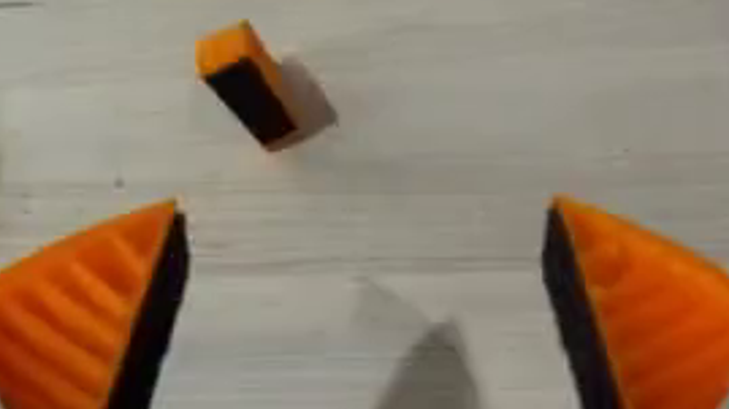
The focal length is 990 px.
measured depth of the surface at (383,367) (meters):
0.394
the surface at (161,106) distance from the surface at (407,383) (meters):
0.164
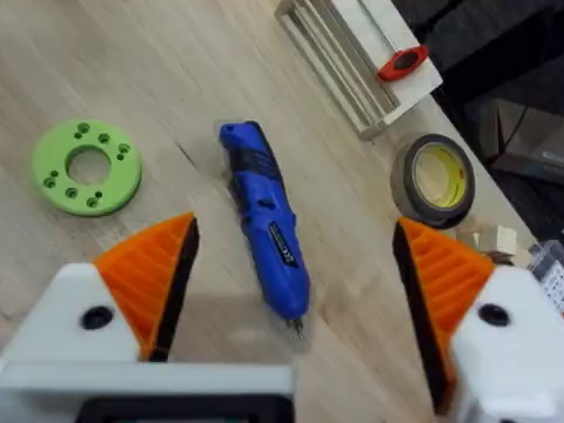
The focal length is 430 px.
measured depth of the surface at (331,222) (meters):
0.486
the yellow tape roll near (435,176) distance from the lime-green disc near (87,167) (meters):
0.401
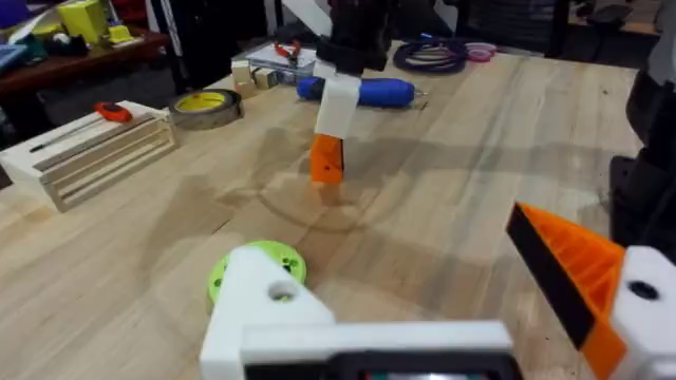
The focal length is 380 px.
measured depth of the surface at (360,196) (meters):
0.470
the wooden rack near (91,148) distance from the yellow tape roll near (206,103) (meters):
0.210
